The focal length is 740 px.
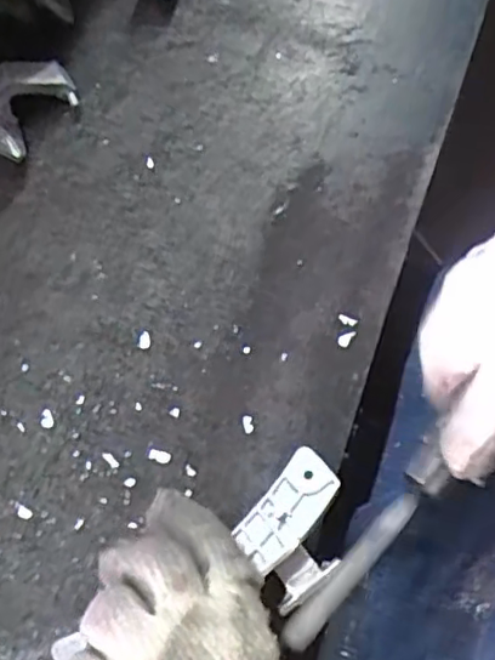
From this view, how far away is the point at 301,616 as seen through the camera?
1.181 feet

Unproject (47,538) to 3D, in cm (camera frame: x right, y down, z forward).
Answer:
(-10.4, 10.9, 39.2)

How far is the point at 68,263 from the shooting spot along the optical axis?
1.425 ft

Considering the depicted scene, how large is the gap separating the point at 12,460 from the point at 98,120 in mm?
208

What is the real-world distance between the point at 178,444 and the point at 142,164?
171 millimetres

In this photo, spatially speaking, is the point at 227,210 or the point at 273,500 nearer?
the point at 273,500

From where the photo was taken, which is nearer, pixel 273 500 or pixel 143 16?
pixel 273 500

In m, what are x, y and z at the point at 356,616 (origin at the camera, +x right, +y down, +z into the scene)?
(0.067, 0.177, 0.448)

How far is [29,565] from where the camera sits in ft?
1.273

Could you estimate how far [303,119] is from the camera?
453 millimetres

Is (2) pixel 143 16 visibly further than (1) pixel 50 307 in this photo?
Yes

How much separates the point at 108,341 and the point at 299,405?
113mm

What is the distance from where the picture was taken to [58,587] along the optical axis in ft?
1.261

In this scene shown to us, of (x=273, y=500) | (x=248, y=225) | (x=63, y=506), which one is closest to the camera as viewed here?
(x=273, y=500)

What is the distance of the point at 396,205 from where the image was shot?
1.422 ft

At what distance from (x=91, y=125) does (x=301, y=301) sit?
0.552ft

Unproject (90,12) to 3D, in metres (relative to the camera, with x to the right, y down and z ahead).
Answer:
(-0.098, -0.200, 0.480)

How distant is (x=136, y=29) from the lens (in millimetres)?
472

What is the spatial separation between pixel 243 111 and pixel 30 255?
0.154 m

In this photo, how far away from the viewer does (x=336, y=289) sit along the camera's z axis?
0.423m

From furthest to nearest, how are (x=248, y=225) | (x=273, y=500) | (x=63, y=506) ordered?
(x=248, y=225) > (x=63, y=506) > (x=273, y=500)

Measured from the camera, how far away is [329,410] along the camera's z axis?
406 millimetres

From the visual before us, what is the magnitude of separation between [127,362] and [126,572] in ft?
0.433
